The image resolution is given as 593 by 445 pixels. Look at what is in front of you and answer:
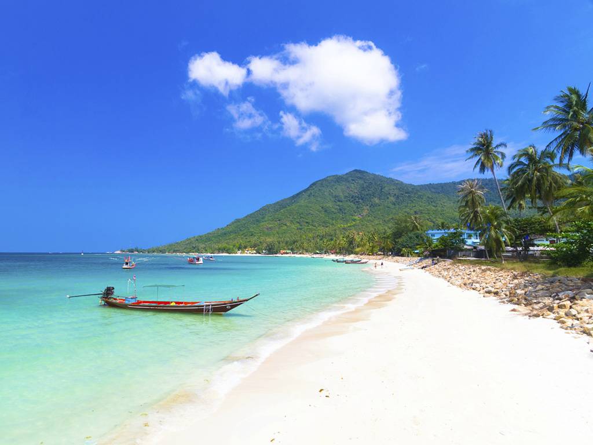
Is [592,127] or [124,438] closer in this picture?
[124,438]

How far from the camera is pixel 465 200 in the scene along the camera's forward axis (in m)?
45.8

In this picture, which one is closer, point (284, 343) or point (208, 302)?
point (284, 343)

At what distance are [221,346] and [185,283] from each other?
2669 cm

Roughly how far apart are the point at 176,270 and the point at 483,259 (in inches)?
2080

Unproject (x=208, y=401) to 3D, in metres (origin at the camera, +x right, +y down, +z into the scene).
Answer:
(-1.81, 3.69, 6.21)

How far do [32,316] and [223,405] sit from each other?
54.4 ft

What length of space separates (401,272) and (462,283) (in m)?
20.6

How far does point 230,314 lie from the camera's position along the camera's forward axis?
1584 cm

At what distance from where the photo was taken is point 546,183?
30984 mm

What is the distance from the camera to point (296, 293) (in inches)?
938

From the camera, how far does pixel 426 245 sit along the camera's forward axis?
62.8 metres

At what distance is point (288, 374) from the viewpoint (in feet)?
23.9

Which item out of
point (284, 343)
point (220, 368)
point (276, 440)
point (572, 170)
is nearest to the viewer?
point (276, 440)

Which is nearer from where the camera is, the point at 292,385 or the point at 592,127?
the point at 292,385

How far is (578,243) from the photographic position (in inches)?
680

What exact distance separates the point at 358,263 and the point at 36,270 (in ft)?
220

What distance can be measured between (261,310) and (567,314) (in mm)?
13113

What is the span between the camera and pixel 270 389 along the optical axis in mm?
6512

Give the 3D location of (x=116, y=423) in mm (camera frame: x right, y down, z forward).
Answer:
(-3338, 3736, 5586)

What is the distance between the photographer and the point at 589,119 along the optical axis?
2342cm

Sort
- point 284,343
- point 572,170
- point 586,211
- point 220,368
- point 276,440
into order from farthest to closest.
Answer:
point 572,170, point 586,211, point 284,343, point 220,368, point 276,440

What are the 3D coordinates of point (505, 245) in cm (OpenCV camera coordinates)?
(2694, 294, 3872)
